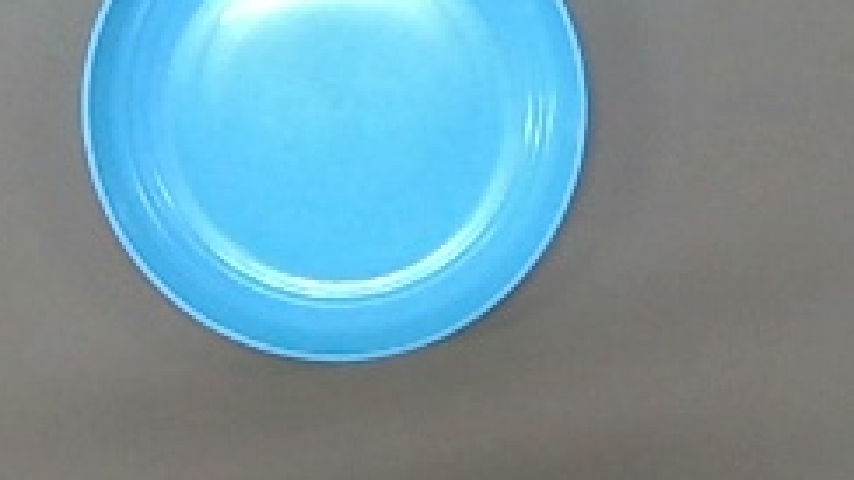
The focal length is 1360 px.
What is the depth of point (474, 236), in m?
0.553
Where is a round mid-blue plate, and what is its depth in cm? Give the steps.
Position in the image: (337, 85)
Endpoints: (85, 106), (586, 106)
Span in the image = 586 - 85 = 501 px
Physical span ≈ 19.6 cm
Distance = focal length · physical span / span in the image = 1360 · 19.6 / 501 = 53.2 cm
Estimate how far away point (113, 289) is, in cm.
56.8
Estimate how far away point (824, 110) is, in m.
0.553
